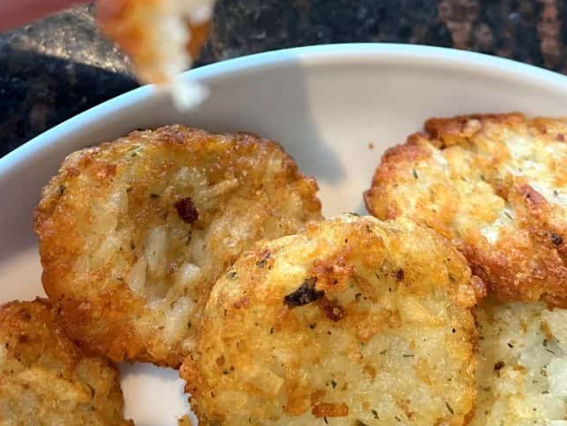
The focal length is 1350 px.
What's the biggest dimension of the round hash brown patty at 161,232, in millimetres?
It comes to about 49 millimetres.
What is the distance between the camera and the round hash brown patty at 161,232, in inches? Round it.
10 inches from the camera.
